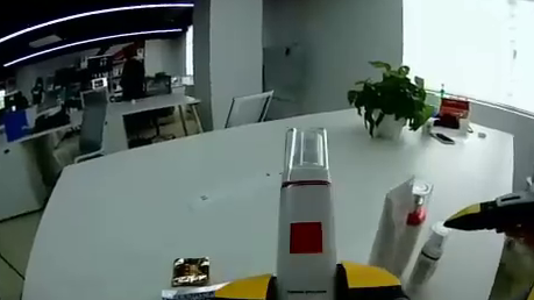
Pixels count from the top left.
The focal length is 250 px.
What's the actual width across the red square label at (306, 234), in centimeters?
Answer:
roughly 1.4 centimeters
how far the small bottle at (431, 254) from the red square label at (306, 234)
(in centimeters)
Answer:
Straight line: 24.9 centimeters.
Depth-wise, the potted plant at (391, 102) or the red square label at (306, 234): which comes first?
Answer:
That's the red square label.
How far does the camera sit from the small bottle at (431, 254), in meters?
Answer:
About 0.264 meters from the camera.
